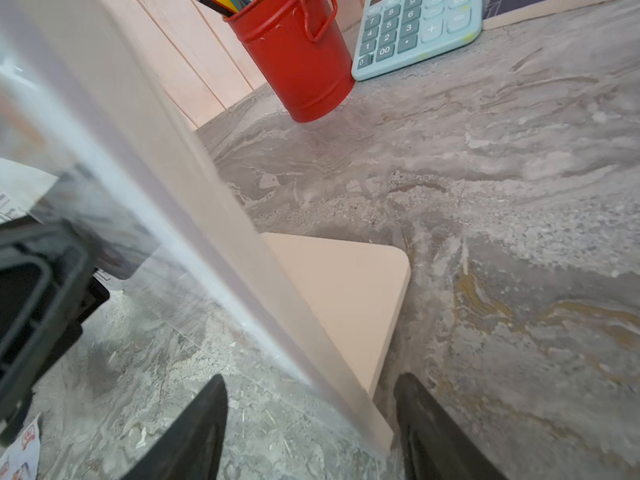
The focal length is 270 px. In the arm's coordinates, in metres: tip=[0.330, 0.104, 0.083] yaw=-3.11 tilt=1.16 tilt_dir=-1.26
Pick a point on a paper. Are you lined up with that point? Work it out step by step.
Paper: at (22, 447)
Going straight down, the gripper lands at: (385, 407)
Gap right in the picture ≈ -0.436 m
Gap up in the picture ≈ -0.023 m
Picture right, in the arm's axes = (cos(yaw), sin(yaw)) = (cos(-3.11), sin(-3.11)) = (-1.000, -0.032)
Picture up, in the arm's axes = (-sin(yaw), cos(yaw)) = (0.032, -1.000)
Move = gap right · picture right + gap up · picture up = -0.436 · (-1.000, -0.032) + (-0.023) · (0.032, -1.000) = (0.435, 0.037) m
Target = tip + move = (0.330, 0.104) + (0.435, 0.037) = (0.765, 0.141) m
Distance to move = √(0.435² + 0.037²) = 0.437 m
Lined up (within 0.02 m)? 0.437 ≥ 0.02, so no
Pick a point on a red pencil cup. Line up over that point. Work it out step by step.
Red pencil cup: at (289, 34)
Going straight down, the gripper lands at: (385, 407)
Gap right in the picture ≈ -0.019 m
Gap up in the picture ≈ 0.268 m
Picture right, in the arm's axes = (cos(yaw), sin(yaw)) = (cos(-3.11), sin(-3.11)) = (-1.000, -0.032)
Picture up, in the arm's axes = (-sin(yaw), cos(yaw)) = (0.032, -1.000)
Move = gap right · picture right + gap up · picture up = -0.019 · (-1.000, -0.032) + 0.268 · (0.032, -1.000) = (0.028, -0.267) m
Target = tip + move = (0.330, 0.104) + (0.028, -0.267) = (0.358, -0.163) m
Distance to move = √(0.028² + (-0.267)²) = 0.268 m
Lined up already (within 0.02 m)? 0.268 ≥ 0.02, so no
